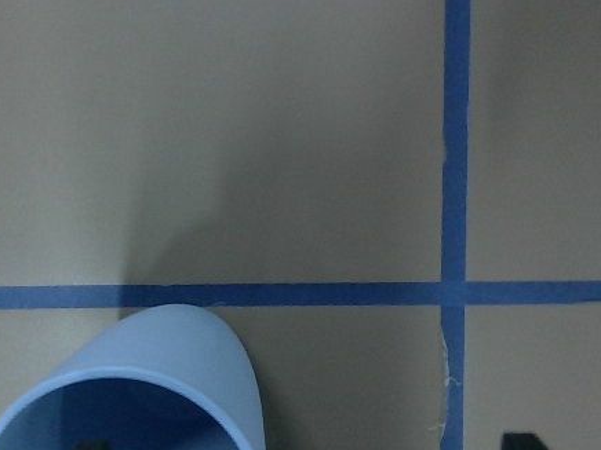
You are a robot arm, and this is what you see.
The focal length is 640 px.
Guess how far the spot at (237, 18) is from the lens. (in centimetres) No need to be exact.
25cm

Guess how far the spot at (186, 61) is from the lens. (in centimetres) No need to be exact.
25cm

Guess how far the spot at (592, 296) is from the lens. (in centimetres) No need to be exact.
27cm

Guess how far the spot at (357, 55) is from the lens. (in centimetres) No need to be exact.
25cm

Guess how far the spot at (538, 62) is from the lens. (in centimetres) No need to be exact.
25cm

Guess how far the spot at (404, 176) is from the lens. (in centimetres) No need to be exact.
26cm

